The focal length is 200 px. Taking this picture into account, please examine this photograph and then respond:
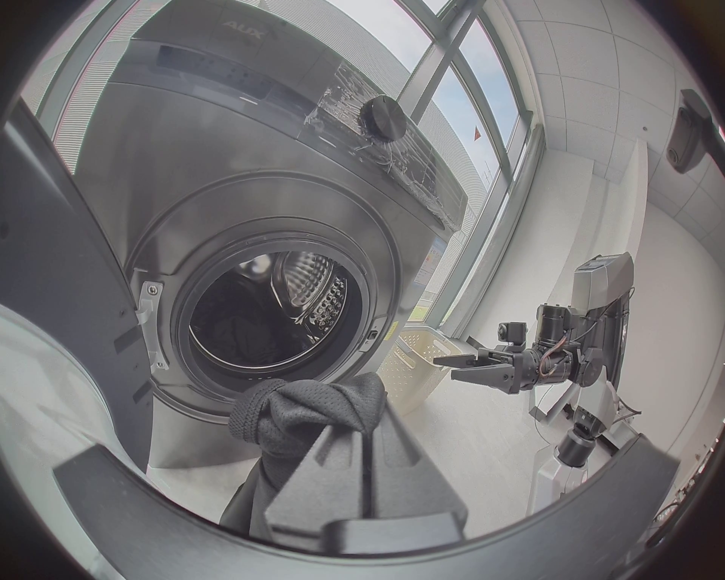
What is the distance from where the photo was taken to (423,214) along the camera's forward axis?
1.031 ft

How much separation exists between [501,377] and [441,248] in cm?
29.5

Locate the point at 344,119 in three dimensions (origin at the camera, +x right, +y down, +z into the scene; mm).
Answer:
(-18, -179, 167)

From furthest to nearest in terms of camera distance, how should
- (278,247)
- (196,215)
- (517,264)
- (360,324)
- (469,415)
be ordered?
1. (517,264)
2. (469,415)
3. (360,324)
4. (278,247)
5. (196,215)

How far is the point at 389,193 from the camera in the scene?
255 millimetres

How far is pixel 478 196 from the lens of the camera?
160.5 cm

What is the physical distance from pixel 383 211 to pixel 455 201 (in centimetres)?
19.4

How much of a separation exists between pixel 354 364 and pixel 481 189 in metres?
1.981

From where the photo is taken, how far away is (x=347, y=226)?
0.834ft

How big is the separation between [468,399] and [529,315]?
139.7cm

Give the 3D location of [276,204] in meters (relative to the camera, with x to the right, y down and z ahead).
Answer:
(-0.090, -0.091, 0.190)

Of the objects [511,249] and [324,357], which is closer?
[324,357]

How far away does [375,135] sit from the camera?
0.637ft

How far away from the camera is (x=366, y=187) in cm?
23.2

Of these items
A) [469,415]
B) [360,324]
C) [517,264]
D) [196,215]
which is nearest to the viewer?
[196,215]

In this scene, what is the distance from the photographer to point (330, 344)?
425 millimetres

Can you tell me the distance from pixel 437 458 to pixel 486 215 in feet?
6.857

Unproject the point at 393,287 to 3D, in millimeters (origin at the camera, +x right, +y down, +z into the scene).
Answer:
(62, -4, 376)

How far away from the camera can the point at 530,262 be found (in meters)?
1.765

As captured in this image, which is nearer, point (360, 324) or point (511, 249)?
point (360, 324)

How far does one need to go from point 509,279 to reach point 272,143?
251.3 centimetres

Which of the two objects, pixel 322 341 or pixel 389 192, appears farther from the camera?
pixel 322 341

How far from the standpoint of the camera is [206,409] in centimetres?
25.2
